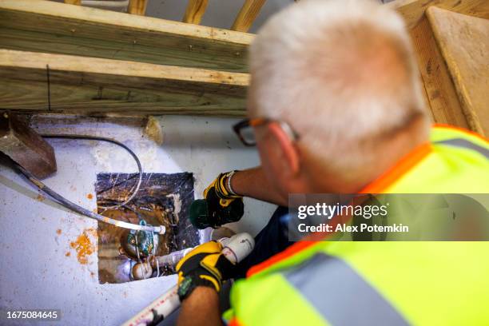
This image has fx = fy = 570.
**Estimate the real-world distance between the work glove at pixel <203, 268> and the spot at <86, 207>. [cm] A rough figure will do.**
39 cm.

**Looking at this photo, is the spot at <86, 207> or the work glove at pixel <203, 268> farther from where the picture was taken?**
The spot at <86, 207>.

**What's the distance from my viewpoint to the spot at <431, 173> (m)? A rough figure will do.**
0.95 m.

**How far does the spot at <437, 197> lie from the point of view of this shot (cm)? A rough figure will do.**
95 cm.

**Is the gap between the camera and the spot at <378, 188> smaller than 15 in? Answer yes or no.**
No.

